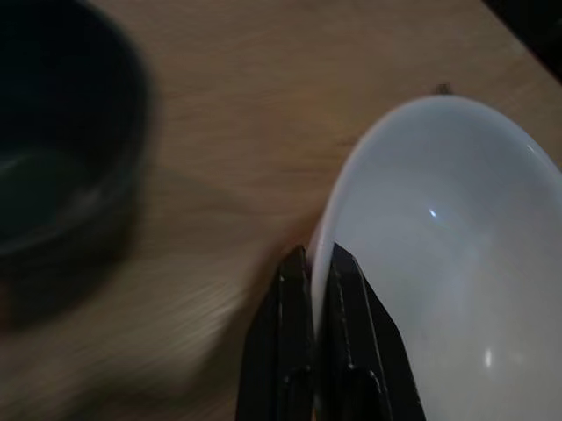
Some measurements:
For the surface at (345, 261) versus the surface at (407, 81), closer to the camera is the surface at (345, 261).
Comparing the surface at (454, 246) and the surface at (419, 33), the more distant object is the surface at (419, 33).
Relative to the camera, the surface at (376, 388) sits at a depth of 62 mm.
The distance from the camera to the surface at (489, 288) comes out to 156 mm.
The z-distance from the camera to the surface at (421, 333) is 144 mm.
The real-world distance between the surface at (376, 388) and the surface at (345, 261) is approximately 29 mm.
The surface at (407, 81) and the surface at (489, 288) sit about 161 mm from each other.
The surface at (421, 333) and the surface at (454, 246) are 41 mm apart.
